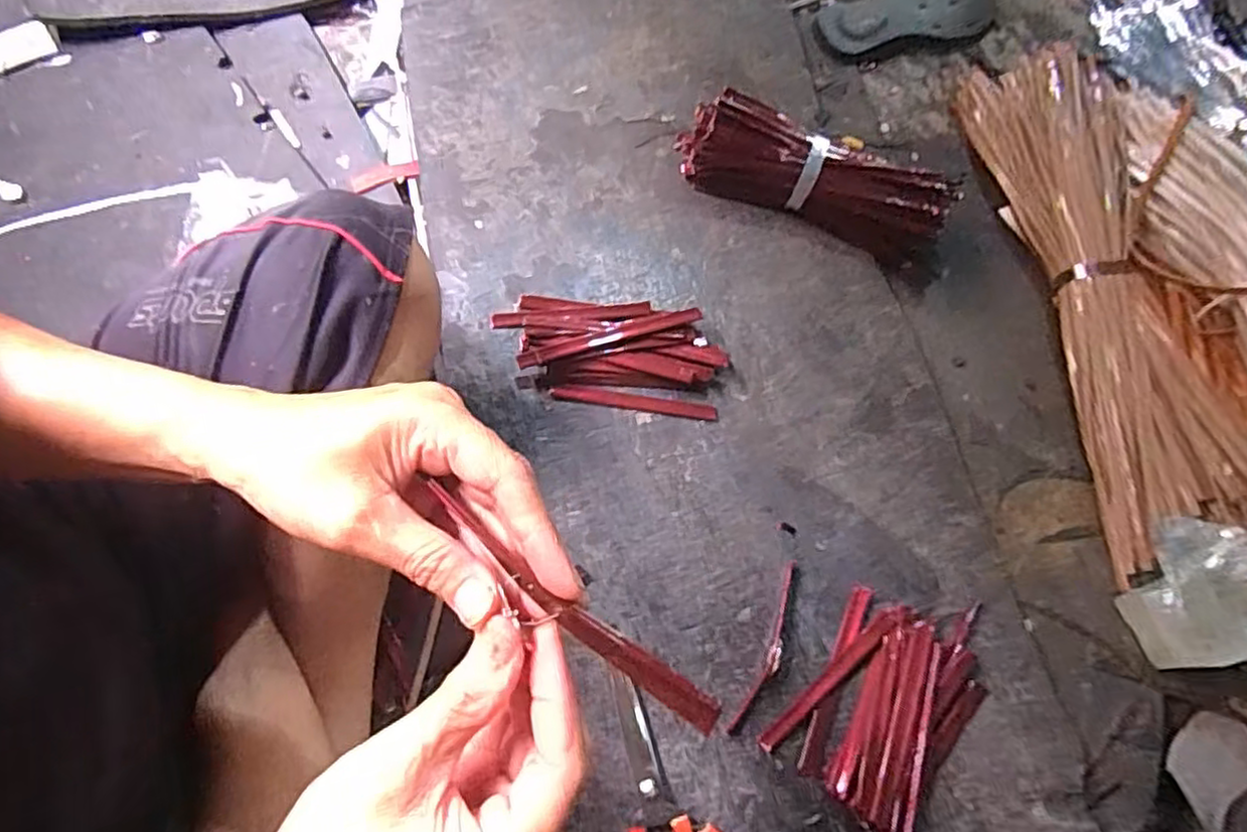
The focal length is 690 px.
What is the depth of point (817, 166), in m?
0.642
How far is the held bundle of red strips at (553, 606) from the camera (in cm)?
25.8
